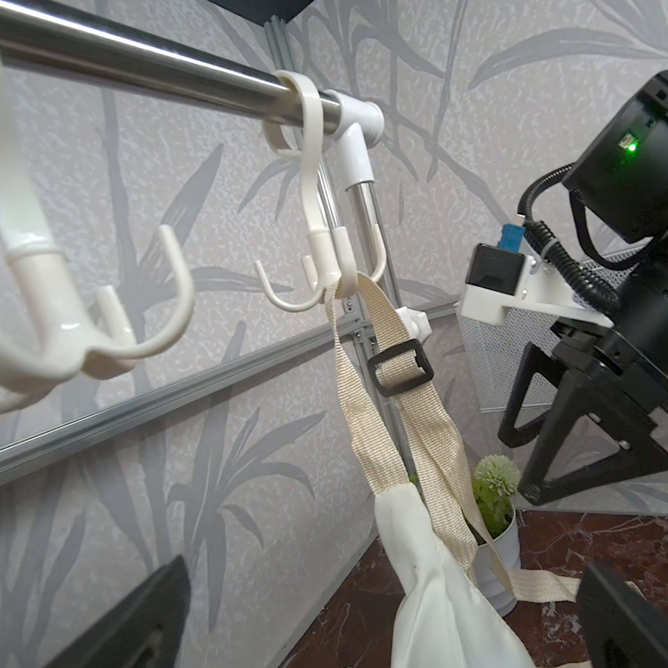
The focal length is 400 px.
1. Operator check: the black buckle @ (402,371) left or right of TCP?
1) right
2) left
1
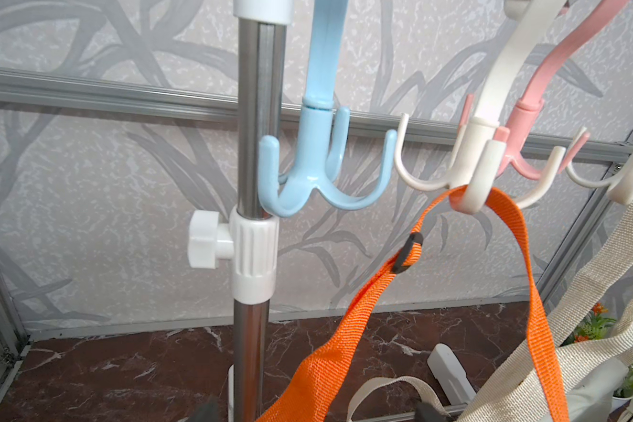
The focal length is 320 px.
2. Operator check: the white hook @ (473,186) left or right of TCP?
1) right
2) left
1
